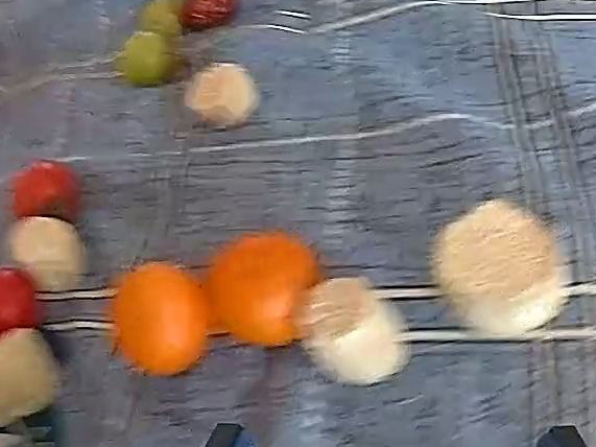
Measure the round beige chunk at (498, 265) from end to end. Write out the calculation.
Real size ≈ 3.9 cm
Endpoints: (468, 213), (536, 329)
Size in pixels = √((536 - 468)² + (329 - 213)²) = 134 px
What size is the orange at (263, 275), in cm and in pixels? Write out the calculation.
Real size ≈ 3.5 cm
Endpoints: (239, 338), (281, 232)
Size in pixels = √((281 - 239)² + (338 - 232)²) = 114 px
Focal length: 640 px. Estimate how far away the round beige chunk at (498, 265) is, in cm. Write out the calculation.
Distance = focal length · real size / size in pixels = 640 · 3.9 / 134 = 18.6 cm
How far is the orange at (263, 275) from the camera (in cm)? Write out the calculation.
Distance = focal length · real size / size in pixels = 640 · 3.5 / 114 = 19.6 cm
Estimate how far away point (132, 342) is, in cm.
19.3
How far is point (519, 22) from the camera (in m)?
0.26
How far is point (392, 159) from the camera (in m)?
0.24
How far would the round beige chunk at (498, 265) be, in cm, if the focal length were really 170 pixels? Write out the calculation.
Distance = focal length · real size / size in pixels = 170 · 3.9 / 134 = 4.9 cm
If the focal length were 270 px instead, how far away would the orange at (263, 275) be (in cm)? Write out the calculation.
Distance = focal length · real size / size in pixels = 270 · 3.5 / 114 = 8.3 cm
